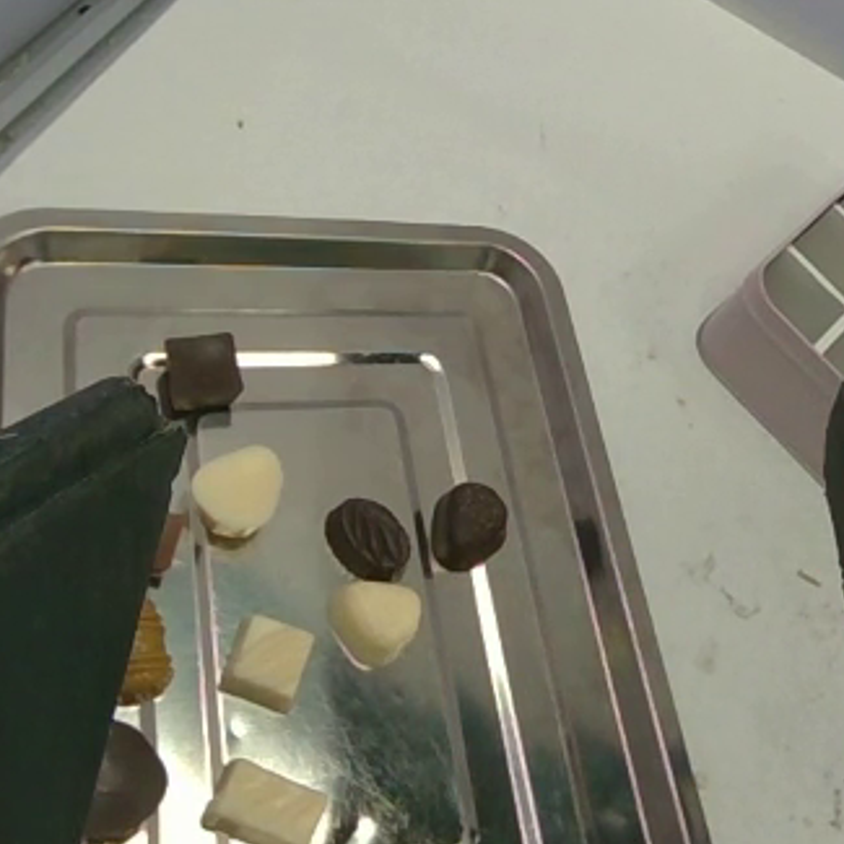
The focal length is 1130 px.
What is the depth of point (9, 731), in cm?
10.5
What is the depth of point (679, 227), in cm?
60.0
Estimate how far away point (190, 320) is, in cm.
46.3
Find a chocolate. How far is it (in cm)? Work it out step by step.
Location: (364, 536)
Opposite edges: (325, 540), (409, 540)
Apparent size = 409 - 325 = 84 px
Real size ≈ 3.1 cm
Depth = focal length × real size / apparent size = 1130 × 3.1 / 84 = 41.7 cm
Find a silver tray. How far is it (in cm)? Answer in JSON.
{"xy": [494, 762], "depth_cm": 40.8}
